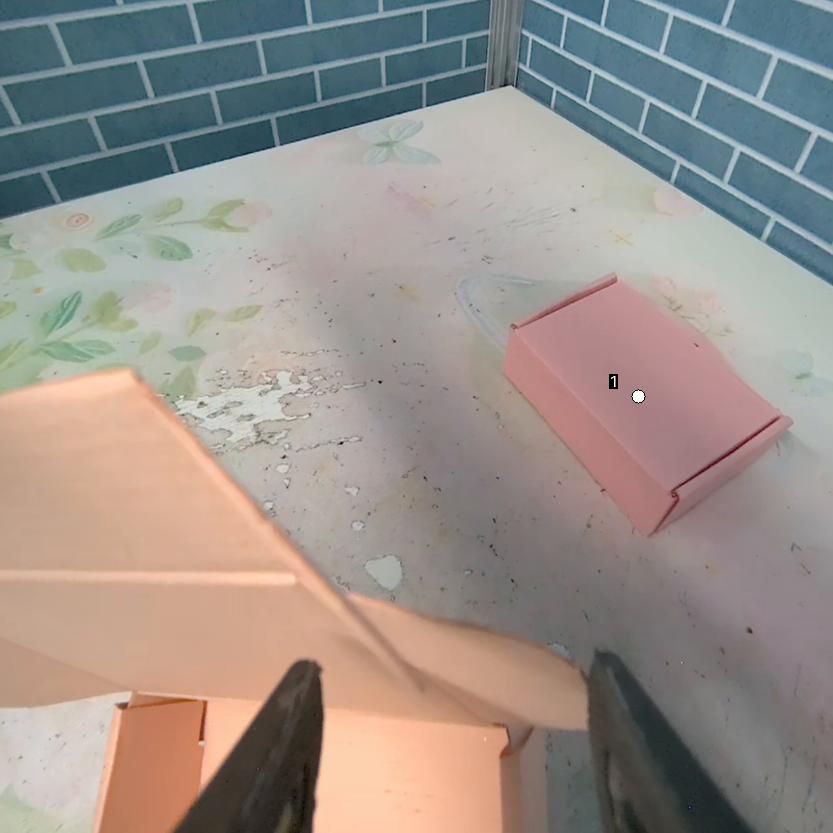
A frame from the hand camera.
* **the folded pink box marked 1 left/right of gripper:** right
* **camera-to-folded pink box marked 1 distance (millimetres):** 344
